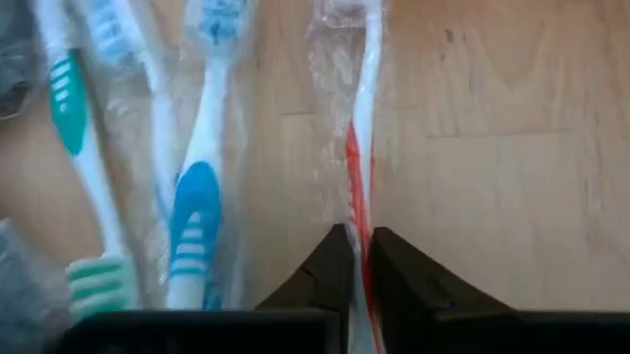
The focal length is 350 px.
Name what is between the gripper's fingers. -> A red-and-white wrapped toothbrush
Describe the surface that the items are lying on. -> The items are lying on a light brown, wood-look surface.
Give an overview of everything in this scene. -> Several toothbrushes in clear plastic wrappers are on a light wood-look surface. Green-and-white and blue-and-white ones lie on the left, while a red-and-white one is between the dark gripper fingers at the bottom. Parts of other clear plastic wrapping show at the left edge.
quick q: the point at <393, 309> under 200 millimetres from the cam? Return a boolean. -> true
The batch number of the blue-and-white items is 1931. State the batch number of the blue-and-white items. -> 1931
